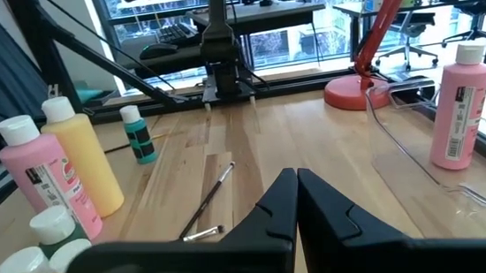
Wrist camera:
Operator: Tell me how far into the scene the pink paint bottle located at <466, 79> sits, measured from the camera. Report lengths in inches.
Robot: 13.0 inches
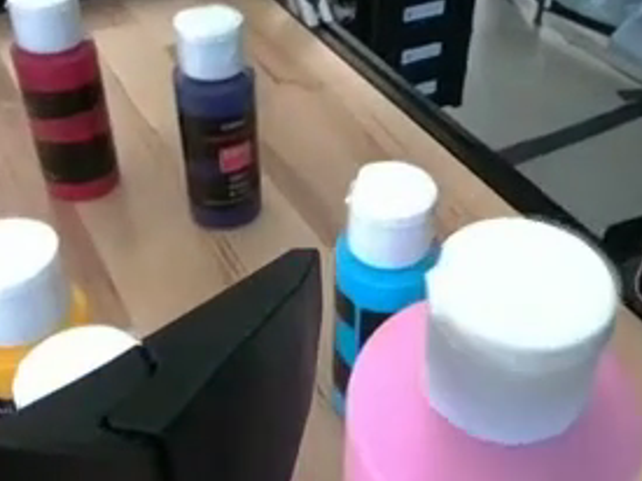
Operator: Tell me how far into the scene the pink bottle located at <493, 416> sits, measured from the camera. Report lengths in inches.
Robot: 4.3 inches
